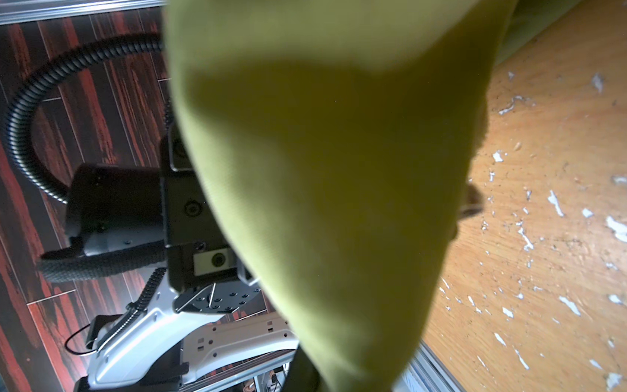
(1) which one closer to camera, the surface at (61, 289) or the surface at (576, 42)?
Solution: surface at (576, 42)
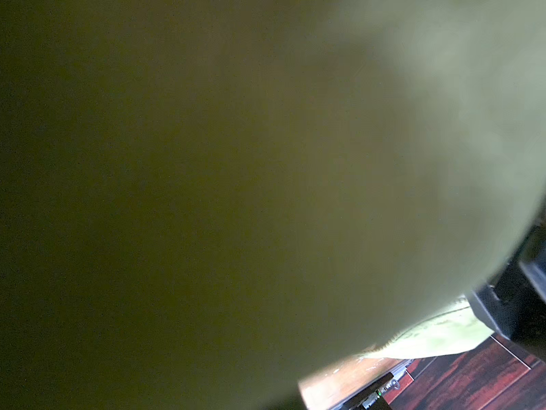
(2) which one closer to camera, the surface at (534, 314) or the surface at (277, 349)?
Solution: surface at (277, 349)
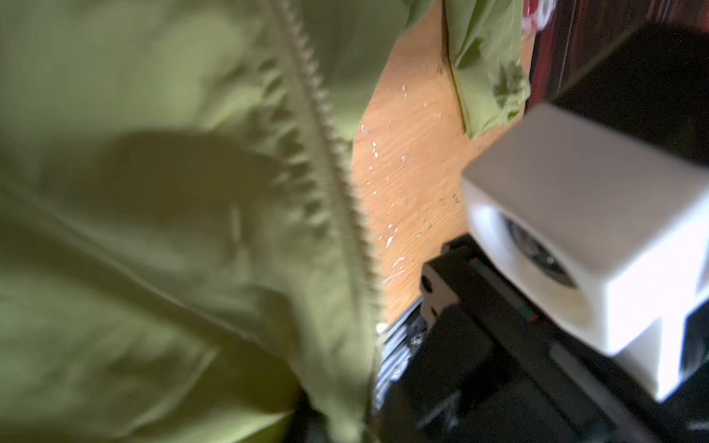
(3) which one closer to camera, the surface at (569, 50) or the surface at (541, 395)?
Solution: surface at (541, 395)
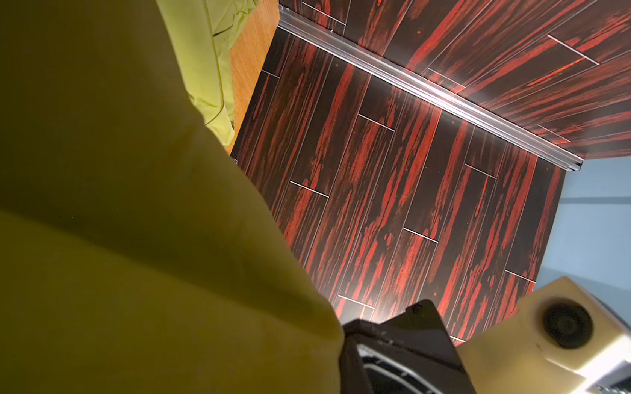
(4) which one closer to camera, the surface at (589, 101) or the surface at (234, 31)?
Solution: surface at (234, 31)
